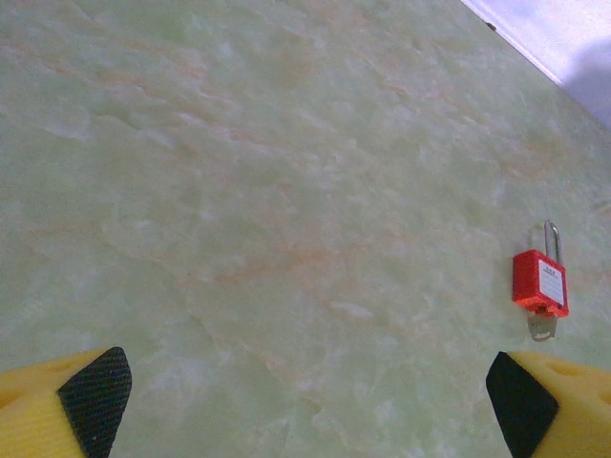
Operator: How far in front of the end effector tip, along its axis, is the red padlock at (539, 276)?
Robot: ~17.7 centimetres.
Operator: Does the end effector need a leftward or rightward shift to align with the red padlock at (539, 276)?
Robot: Right.
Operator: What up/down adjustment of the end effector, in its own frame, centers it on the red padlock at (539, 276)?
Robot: 10.7 centimetres down.
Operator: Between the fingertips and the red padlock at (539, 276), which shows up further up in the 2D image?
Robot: The red padlock at (539, 276).
